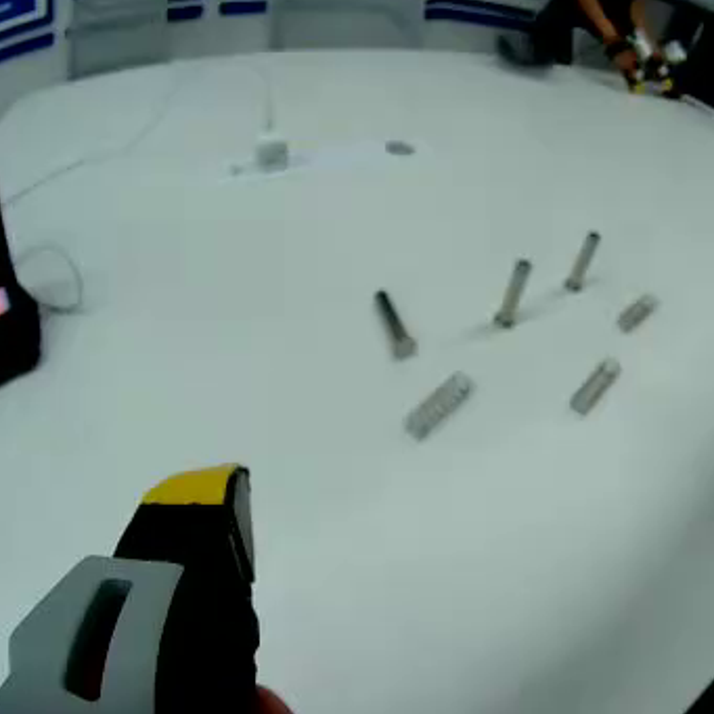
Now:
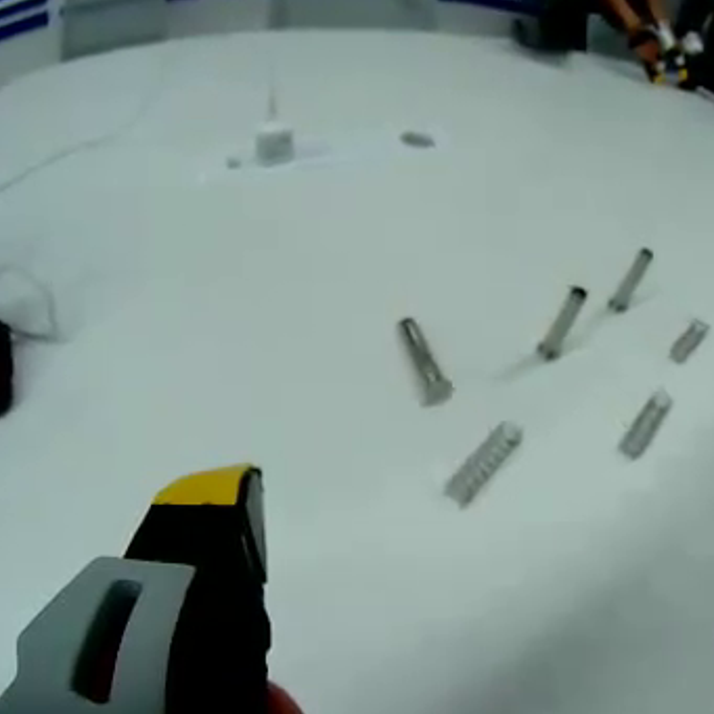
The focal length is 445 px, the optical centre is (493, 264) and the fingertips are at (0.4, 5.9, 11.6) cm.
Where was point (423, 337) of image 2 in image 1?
[394, 306]
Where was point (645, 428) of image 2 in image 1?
[594, 389]
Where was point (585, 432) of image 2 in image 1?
[536, 390]
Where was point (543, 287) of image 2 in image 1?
[503, 268]
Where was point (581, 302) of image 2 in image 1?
[526, 273]
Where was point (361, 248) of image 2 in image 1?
[344, 237]
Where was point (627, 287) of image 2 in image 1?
[580, 268]
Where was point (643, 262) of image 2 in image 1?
[592, 244]
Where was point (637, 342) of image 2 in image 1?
[590, 315]
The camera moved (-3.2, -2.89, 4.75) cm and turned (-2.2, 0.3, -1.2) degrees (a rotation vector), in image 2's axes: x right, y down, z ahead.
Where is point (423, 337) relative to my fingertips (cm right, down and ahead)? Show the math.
Same point in image 1: (394, 306)
Lens distortion: small
Without the rotation = (394, 306) rotated by (2.2, -0.3, 1.2) degrees = (391, 287)
Disparity in y = 287 − 337 = -50 px
Pixels from centre = 287 − 264 = 23 px
Depth = (focal length × move down − pixels from centre × move ahead) / disparity = (445 × (-2.89) − 23 × 4.75) / (-50) = (-1286.05 − 109.25) / (-50) = -1395.3 / (-50) = 27.9 cm
Right of the camera = (x − centre x) × depth / focal length = (423 − 493) × 27.9 / 445 = -4.4 cm
Down from the camera = (y − centre y) × depth / focal length = (337 − 264) × 27.9 / 445 = 4.6 cm
Offset = (right, down, depth) − fingertips = (-4.4, 4.6, 27.9) − (0.4, 5.9, 11.6) = (-4.8, -1.3, 16.3) cm
Would closing now pinch that exact spot? no
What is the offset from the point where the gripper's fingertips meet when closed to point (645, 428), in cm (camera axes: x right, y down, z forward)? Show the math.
Same point in image 1: (594, 389)
Lens distortion: too large to triangulate
Estimated depth ≈ 26.0 cm
Right of the camera ≈ 9.8 cm
Down from the camera ≈ 10.5 cm
Offset = (right, down, depth) − fingertips = (9.8, 10.5, 26.0) − (0.4, 5.9, 11.6) = (9.4, 4.6, 14.4) cm
Would closing now pinch that exact spot? no
